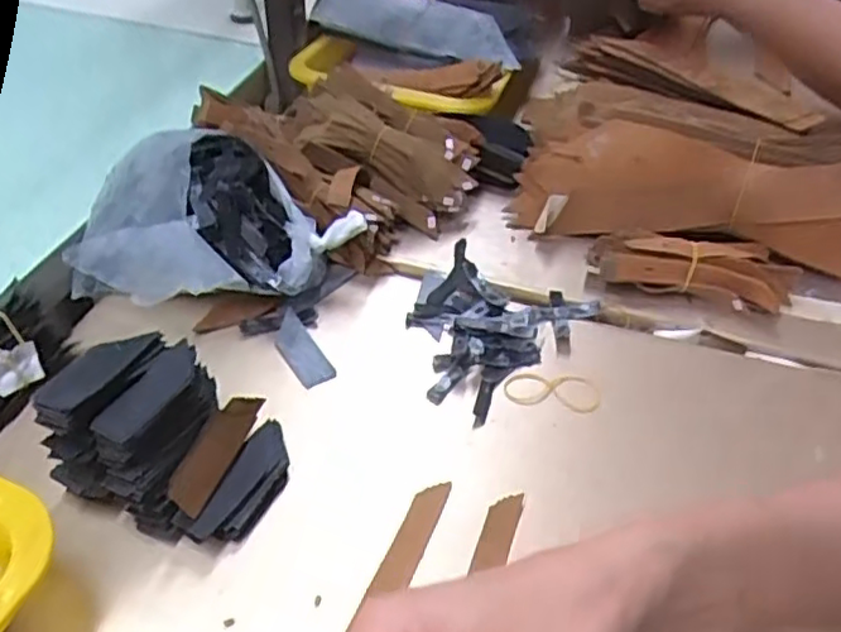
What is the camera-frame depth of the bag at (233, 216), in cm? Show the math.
Opposite edges: (66, 250), (366, 228)
Real span parallel to the image plane: about 20.7 cm
Span in the image = sqrt((366 - 66)^2 + (250 - 228)^2) = 301 px
Focal length: about 760 px
Depth = focal length * real span / span in the image = 760 * 20.7 / 301 = 52.3 cm
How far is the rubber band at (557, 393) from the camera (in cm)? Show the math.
Opposite edges: (502, 385), (599, 398)
Real span parallel to the image plane: about 6.2 cm
Span in the image = sqrt((599 - 502)^2 + (398 - 385)^2) = 98 px
Depth = focal length * real span / span in the image = 760 * 6.2 / 98 = 48.1 cm
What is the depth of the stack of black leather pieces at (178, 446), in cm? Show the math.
Opposite edges: (42, 442), (285, 442)
Real span parallel to the image plane: about 12.8 cm
Span in the image = 285 - 42 = 243 px
Depth = focal length * real span / span in the image = 760 * 12.8 / 243 = 40.0 cm
